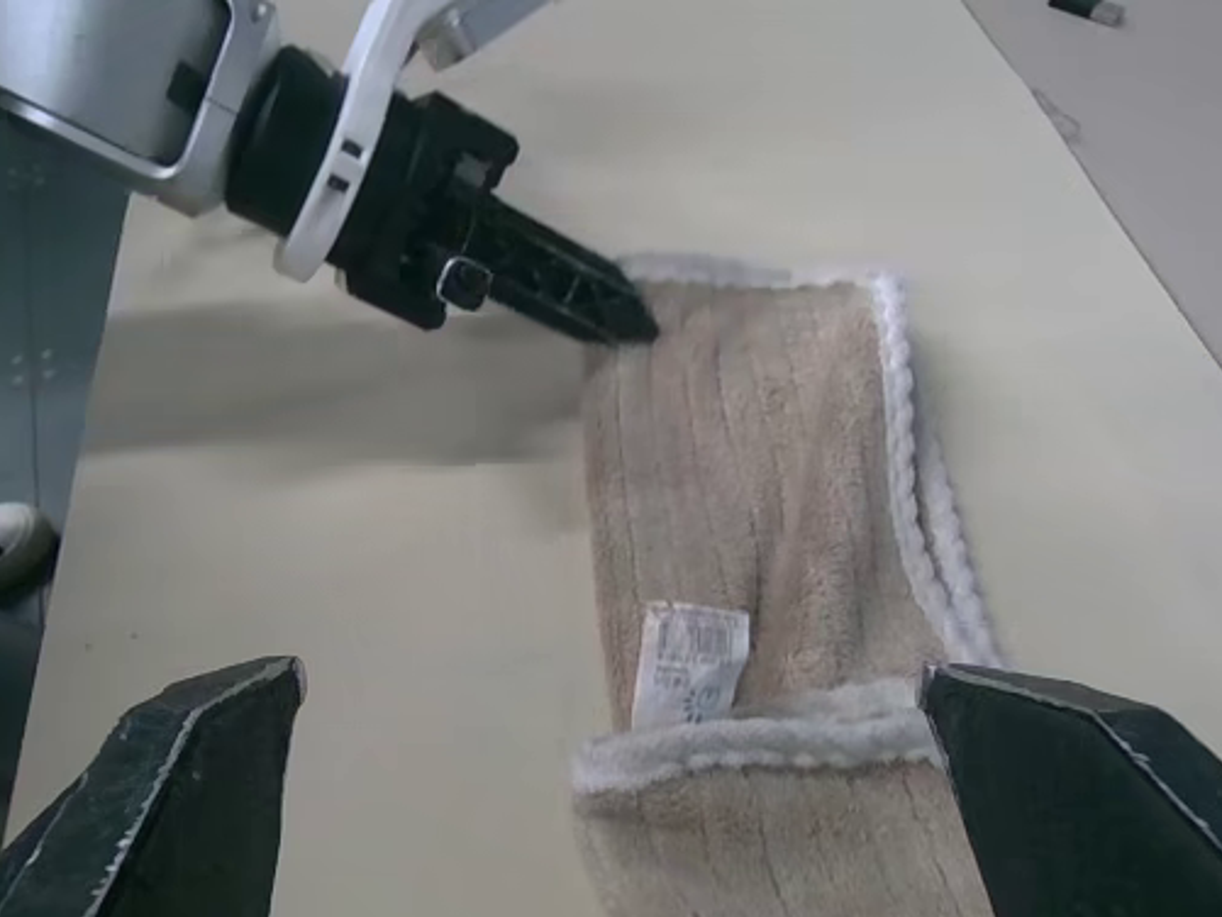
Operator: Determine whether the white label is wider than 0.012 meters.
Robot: Yes
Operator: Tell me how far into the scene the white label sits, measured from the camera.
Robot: 0.254 meters
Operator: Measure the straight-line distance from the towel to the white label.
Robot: 0.073 meters
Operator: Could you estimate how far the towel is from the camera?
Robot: 0.293 meters
